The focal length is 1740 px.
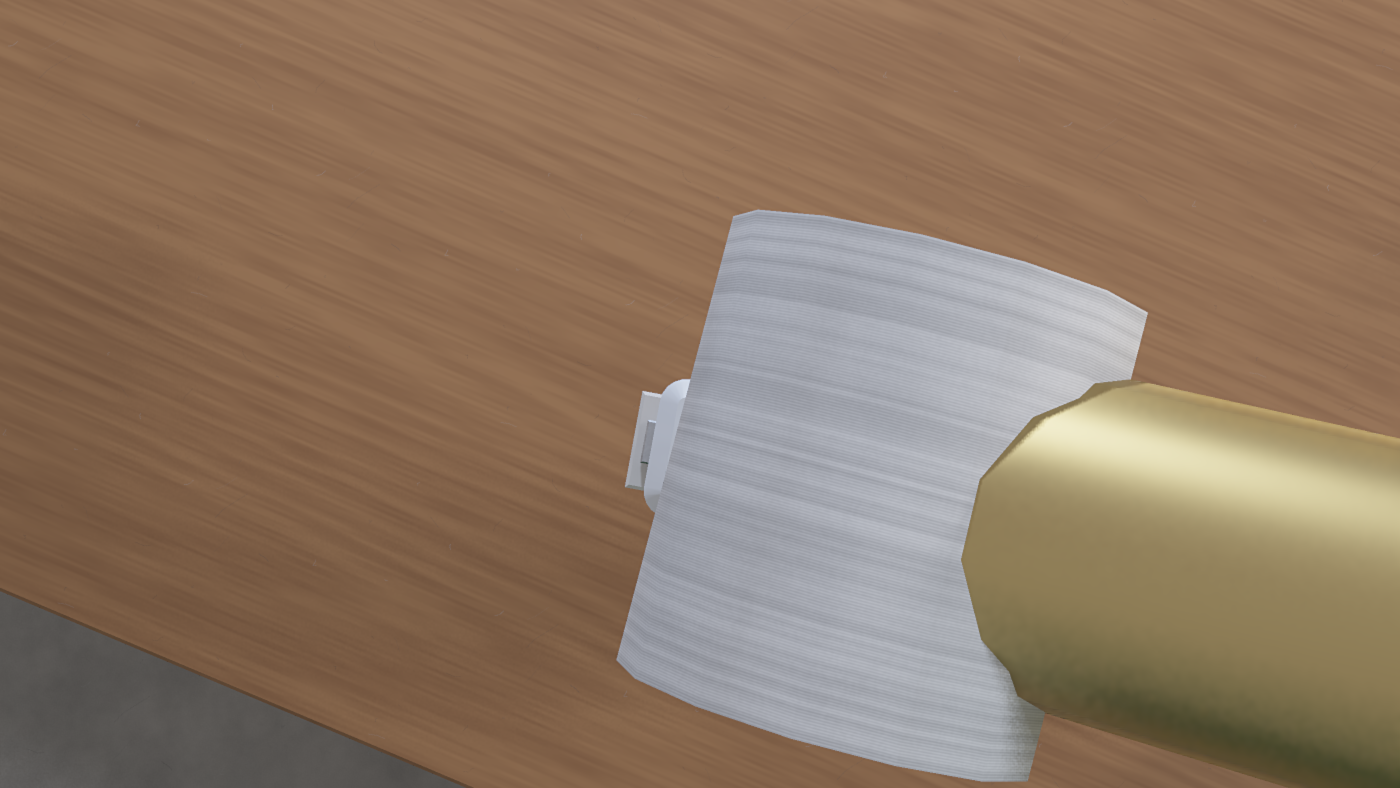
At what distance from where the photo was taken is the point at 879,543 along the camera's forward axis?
11.51 inches

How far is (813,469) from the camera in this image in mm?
296

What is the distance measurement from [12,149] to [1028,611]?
0.683 metres

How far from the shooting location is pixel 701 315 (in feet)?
2.732

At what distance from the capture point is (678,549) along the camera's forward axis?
12.27 inches

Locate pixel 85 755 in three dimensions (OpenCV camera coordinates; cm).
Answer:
(-50.4, 29.6, 142.5)

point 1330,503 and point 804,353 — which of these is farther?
point 804,353

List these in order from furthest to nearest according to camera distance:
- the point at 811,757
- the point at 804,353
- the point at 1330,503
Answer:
the point at 811,757 > the point at 804,353 > the point at 1330,503

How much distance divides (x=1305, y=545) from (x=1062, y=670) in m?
0.045

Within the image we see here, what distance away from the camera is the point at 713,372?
31.6 cm

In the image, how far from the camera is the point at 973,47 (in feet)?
2.745

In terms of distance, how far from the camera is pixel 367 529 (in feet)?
2.721

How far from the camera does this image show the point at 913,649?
292 mm

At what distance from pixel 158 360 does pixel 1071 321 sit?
62.2cm

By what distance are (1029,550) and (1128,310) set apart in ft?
0.166

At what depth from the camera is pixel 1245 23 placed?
0.837 m

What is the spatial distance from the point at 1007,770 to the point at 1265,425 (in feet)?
0.246

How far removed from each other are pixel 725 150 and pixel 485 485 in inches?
7.77

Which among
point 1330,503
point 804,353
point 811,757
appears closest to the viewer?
point 1330,503

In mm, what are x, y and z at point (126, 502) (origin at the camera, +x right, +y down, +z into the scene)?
(-273, 52, 829)

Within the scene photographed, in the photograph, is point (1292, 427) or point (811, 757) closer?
point (1292, 427)

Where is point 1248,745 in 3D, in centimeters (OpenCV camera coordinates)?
(8.9, 5.7, 28.4)
